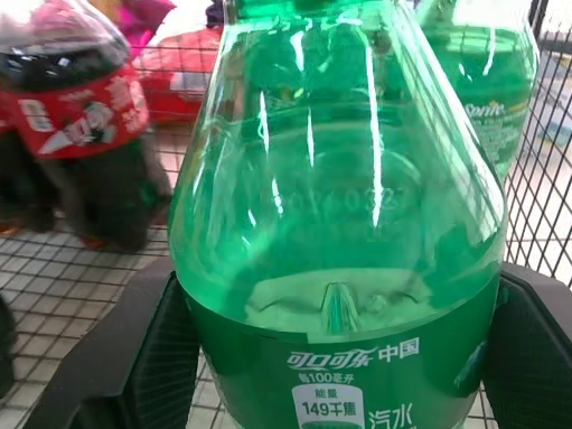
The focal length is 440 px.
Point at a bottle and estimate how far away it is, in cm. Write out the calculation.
Pixel: (364, 336)
Endpoints: (170, 241), (503, 241)
Size in pixels = 503 - 170 = 333 px
True size ≈ 5.2 cm
Distance from the camera = focal length × true size / size in pixels = 440 × 5.2 / 333 = 6.9 cm
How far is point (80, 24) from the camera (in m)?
0.21
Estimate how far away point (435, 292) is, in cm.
6.4
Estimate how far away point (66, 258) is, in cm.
27.8
